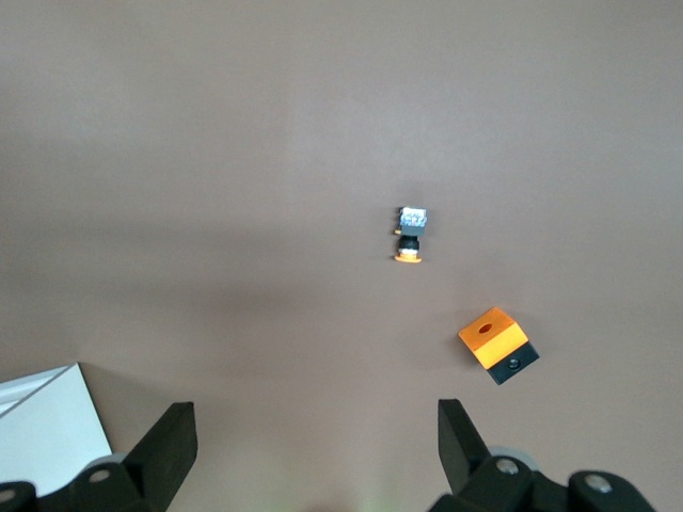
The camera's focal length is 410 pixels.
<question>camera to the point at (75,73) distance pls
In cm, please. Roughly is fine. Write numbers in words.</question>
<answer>fifty-five centimetres</answer>
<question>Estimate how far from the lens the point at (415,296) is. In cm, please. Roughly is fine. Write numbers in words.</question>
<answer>sixty-two centimetres</answer>
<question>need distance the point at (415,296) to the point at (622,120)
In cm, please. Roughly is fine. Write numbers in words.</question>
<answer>thirty-nine centimetres</answer>
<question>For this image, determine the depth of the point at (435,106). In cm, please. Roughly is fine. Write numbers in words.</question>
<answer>fifty-seven centimetres</answer>
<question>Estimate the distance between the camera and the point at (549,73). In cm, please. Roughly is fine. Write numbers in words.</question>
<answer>fifty-seven centimetres</answer>
